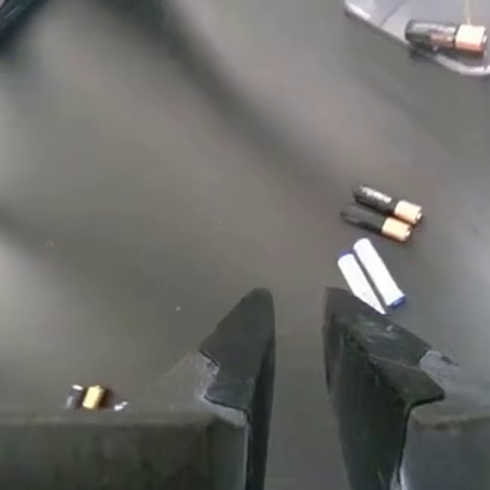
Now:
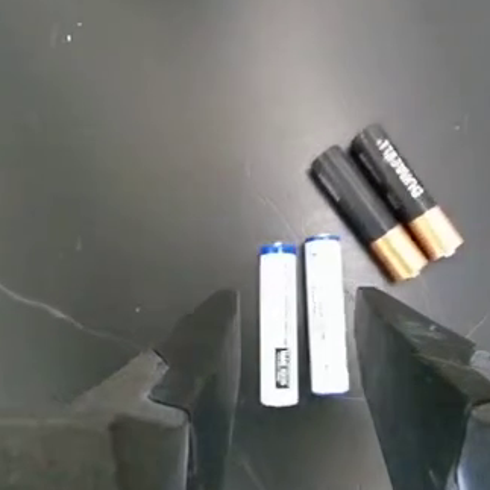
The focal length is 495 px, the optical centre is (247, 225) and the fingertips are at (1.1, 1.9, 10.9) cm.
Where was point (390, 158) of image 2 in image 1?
[370, 192]
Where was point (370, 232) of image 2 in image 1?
[378, 227]
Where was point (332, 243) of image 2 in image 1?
[364, 240]
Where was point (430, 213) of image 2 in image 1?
[399, 204]
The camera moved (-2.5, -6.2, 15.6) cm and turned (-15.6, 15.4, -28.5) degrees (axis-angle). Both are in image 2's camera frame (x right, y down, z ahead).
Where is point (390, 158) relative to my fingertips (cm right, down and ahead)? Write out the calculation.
Match in image 1: (370, 192)
Lens distortion: small
Without the rotation = (370, 192) rotated by (15.6, -15.4, 28.5) degrees = (276, 91)
Disparity in x = 276 - 390 = -114 px
Pixels from centre = 276 - 247 = 29 px
Depth = (focal length * move right - pixels from centre * move ahead) / disparity = (495 * (-2.5) - 29 * 15.6) / (-114) = (-1237.5 - 452.4) / (-114) = -1689.9 / (-114) = 14.8 cm
Right of the camera = (x - centre x) * depth / focal length = (390 - 247) * 14.8 / 495 = 4.3 cm
Down from the camera = (y - centre y) * depth / focal length = (158 - 225) * 14.8 / 495 = -2.0 cm
Offset = (right, down, depth) - fingertips = (4.3, -2.0, 14.8) - (1.1, 1.9, 10.9) = (3.2, -3.9, 3.9) cm
Between the fingers? no
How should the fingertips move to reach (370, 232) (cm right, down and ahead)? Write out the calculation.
Match in image 1: (378, 227)
Lens distortion: small
Without the rotation = (378, 227) rotated by (15.6, -15.4, 28.5) degrees = (264, 126)
Disparity in x = 264 - 370 = -106 px
Pixels from centre = 264 - 247 = 17 px
Depth = (focal length * move right - pixels from centre * move ahead) / disparity = (495 * (-2.5) - 17 * 15.6) / (-106) = (-1237.5 - 265.2) / (-106) = -1502.7 / (-106) = 14.2 cm
Right of the camera = (x - centre x) * depth / focal length = (370 - 247) * 14.2 / 495 = 3.5 cm
Down from the camera = (y - centre y) * depth / focal length = (232 - 225) * 14.2 / 495 = 0.2 cm
Offset = (right, down, depth) - fingertips = (3.5, 0.2, 14.2) - (1.1, 1.9, 10.9) = (2.4, -1.7, 3.3) cm
Between the fingers? no
